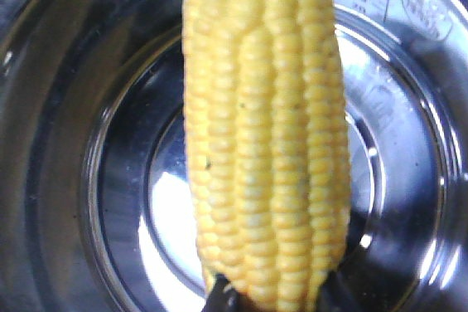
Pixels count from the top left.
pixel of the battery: Not in the image.
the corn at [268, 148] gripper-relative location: 0.001 meters left; 0.049 meters up; 0.013 meters back.
